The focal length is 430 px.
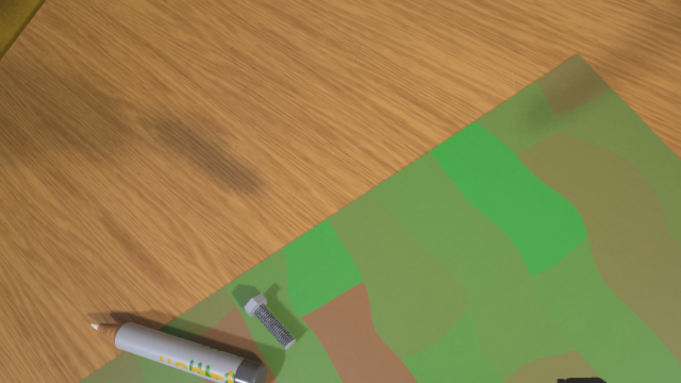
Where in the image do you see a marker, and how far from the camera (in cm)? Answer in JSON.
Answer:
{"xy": [183, 353], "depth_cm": 24.8}

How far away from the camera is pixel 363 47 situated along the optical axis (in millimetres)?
279

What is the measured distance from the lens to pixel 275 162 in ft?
0.912

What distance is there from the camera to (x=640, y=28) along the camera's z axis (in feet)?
0.773

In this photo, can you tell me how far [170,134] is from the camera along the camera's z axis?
12.03 inches

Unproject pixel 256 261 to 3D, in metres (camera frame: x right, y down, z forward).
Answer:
(-0.051, 0.043, 0.266)

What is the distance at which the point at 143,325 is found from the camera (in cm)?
27.8

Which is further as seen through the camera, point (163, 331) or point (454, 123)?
point (163, 331)

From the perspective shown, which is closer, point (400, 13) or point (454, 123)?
point (454, 123)

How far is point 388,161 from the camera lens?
0.257 metres

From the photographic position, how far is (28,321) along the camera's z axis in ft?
0.994

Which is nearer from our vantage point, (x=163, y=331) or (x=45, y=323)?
(x=163, y=331)

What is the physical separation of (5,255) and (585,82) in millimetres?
408

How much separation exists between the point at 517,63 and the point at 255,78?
0.549ft

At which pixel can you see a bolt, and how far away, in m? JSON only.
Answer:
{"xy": [268, 319], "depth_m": 0.245}

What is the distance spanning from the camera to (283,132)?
0.923 ft

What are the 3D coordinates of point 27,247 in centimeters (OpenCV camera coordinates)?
(-23.1, 4.1, 31.8)

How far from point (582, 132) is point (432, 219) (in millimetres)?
92

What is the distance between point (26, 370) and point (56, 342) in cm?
3.0
